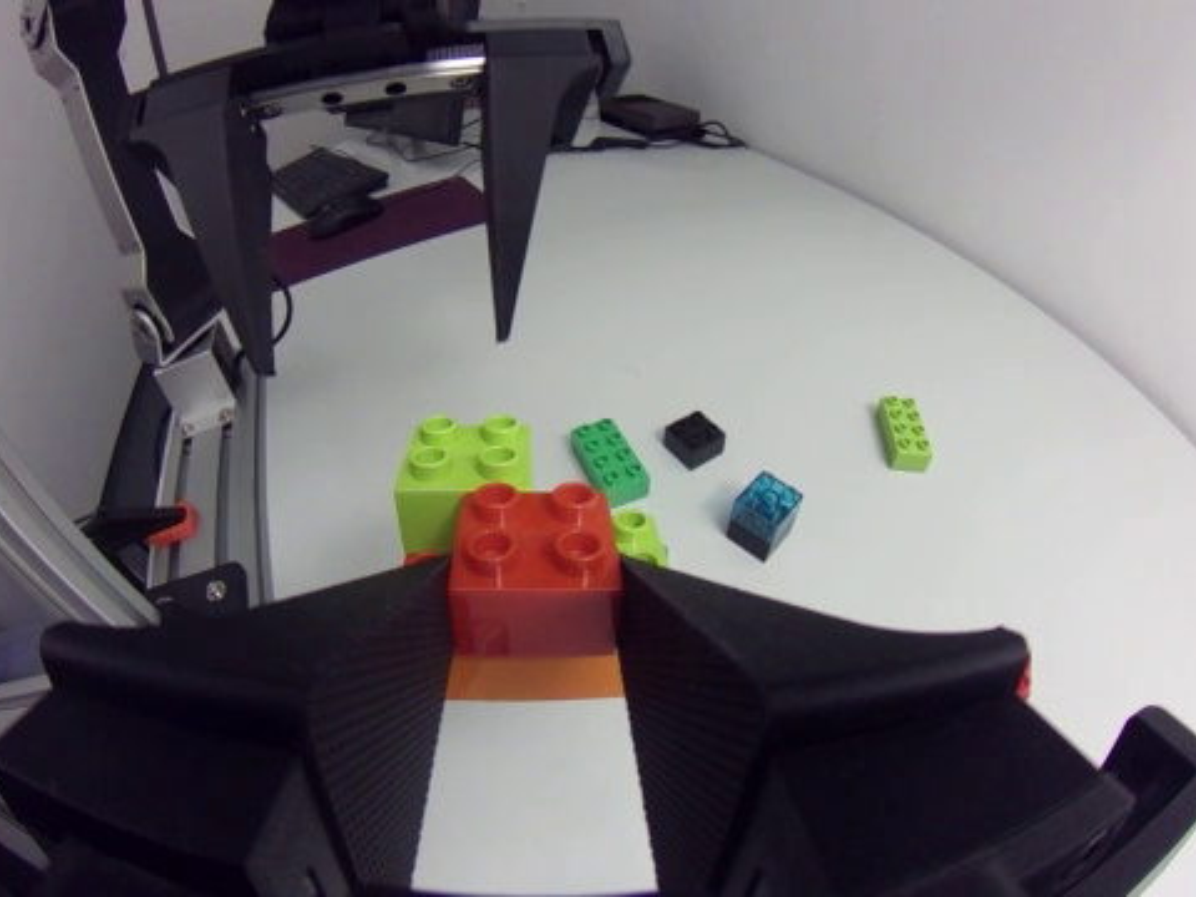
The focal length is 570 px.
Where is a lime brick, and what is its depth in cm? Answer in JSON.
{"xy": [457, 457], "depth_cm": 13.7}
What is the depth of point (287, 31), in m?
0.12
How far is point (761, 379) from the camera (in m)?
0.45
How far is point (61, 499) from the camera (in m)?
1.13
